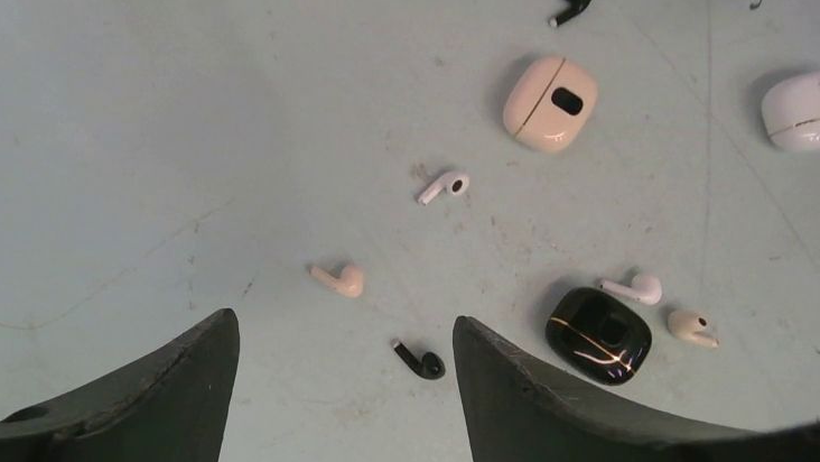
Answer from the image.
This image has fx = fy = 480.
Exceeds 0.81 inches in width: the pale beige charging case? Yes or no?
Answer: yes
